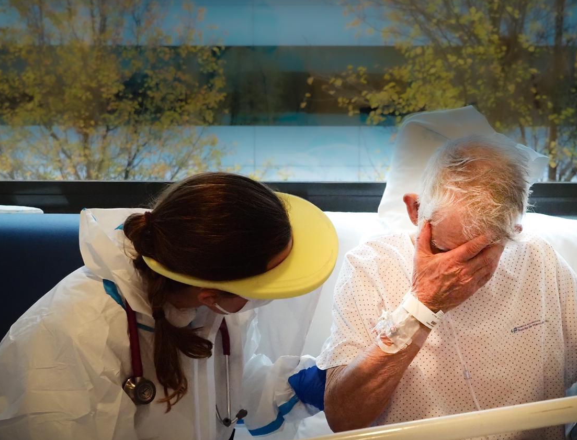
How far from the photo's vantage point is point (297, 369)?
188 centimetres

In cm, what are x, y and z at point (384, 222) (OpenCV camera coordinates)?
(30, 1, 232)

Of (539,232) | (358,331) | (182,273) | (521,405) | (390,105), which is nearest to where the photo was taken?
(521,405)

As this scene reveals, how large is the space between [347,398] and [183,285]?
0.44 m

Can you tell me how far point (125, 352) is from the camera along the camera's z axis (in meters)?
1.52

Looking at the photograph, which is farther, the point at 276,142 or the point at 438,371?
the point at 276,142

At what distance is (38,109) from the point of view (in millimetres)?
3170

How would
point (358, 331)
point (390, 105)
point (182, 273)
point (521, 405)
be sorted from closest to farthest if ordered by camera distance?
point (521, 405) < point (182, 273) < point (358, 331) < point (390, 105)

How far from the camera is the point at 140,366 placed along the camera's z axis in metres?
1.52

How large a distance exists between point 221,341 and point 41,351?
0.46 meters

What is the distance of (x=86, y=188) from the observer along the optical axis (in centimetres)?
314

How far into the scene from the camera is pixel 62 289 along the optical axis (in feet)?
5.09

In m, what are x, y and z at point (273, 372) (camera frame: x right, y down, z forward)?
(-0.04, 0.38, 1.84)

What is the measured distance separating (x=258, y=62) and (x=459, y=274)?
1.68 metres

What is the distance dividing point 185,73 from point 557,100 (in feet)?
4.97

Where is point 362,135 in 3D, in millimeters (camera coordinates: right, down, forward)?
(303, -344, 2997)

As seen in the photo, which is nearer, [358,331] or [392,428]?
[392,428]

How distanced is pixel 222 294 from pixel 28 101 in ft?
6.79

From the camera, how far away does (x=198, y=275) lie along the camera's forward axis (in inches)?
54.7

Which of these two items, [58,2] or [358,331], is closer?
[358,331]

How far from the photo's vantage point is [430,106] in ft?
9.61

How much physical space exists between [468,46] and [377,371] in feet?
5.72

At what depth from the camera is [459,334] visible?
5.66 feet
